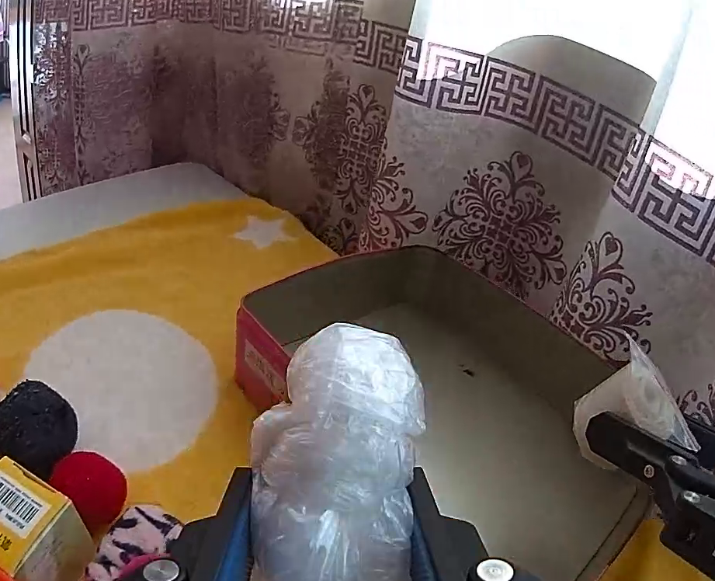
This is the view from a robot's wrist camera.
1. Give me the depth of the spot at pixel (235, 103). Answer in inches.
Around 19.6in.
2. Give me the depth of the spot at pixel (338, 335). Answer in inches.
Around 4.6in.
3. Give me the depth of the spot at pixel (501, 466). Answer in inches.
Around 10.7in.
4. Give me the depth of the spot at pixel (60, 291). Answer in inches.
Around 13.6in.
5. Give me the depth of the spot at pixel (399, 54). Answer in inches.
Around 16.7in.
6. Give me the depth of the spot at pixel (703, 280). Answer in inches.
Around 9.4in.
